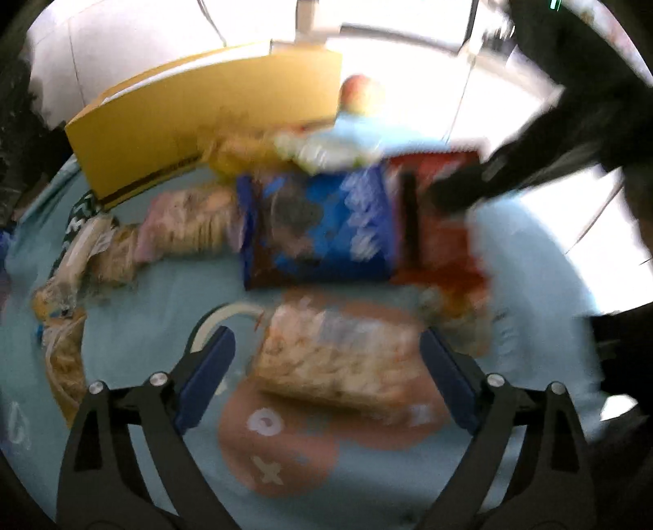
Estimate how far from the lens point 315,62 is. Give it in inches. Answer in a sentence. The distance from the camera to point 315,62 is 8.8 in.
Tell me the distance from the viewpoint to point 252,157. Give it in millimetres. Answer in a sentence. Point 252,157 lies at roughly 186 mm from the camera.
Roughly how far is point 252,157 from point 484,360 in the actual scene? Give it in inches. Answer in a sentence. The estimated distance from point 484,360 to point 252,157 is 9.3 in.
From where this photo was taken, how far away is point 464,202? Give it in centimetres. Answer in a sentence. Point 464,202 is at a depth of 11.0 cm.
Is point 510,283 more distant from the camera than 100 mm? Yes
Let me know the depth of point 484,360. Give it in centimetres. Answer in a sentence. Point 484,360 has a depth from the camera of 14.1 cm.
